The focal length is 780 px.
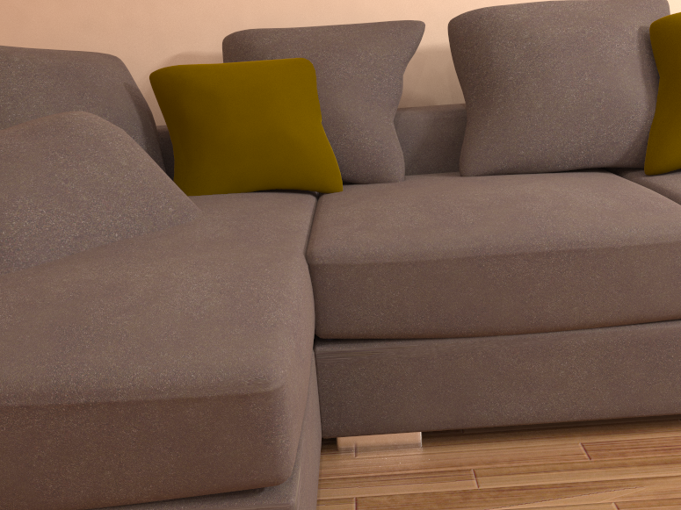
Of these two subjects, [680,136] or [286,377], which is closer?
[286,377]

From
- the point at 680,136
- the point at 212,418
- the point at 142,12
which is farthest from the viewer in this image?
the point at 142,12

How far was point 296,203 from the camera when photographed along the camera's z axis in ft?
7.85

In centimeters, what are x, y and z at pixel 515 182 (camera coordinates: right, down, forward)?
(53, -22, 234)

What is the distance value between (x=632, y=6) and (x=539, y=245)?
126cm

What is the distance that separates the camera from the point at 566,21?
2550 millimetres

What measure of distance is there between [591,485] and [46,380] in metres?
1.22

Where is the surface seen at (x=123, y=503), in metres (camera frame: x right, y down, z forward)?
(-0.36, 0.42, 1.33)

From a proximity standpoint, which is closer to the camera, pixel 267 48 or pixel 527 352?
pixel 527 352

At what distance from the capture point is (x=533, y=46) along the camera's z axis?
252cm

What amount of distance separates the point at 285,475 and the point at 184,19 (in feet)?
7.51

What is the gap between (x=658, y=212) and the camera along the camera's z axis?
6.36 feet

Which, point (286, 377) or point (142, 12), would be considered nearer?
point (286, 377)

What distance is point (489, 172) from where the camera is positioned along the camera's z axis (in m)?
2.56

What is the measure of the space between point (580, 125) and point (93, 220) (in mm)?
1518

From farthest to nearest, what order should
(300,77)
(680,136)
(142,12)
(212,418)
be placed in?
1. (142,12)
2. (300,77)
3. (680,136)
4. (212,418)

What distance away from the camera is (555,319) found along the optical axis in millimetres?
1896

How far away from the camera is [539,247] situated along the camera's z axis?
6.06 ft

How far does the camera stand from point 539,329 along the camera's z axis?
1.91 m

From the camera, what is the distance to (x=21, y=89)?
237cm

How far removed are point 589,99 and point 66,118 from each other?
5.19ft

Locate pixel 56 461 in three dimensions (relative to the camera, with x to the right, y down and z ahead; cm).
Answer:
(-46, 34, 130)

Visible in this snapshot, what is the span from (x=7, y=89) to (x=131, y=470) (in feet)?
4.95
